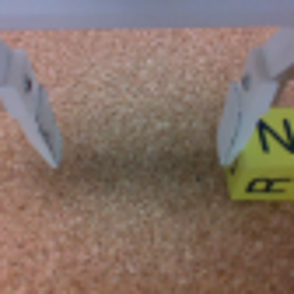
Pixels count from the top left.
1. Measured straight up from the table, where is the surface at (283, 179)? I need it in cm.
1.9 centimetres.
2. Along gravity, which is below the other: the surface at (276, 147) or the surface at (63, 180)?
The surface at (63, 180).
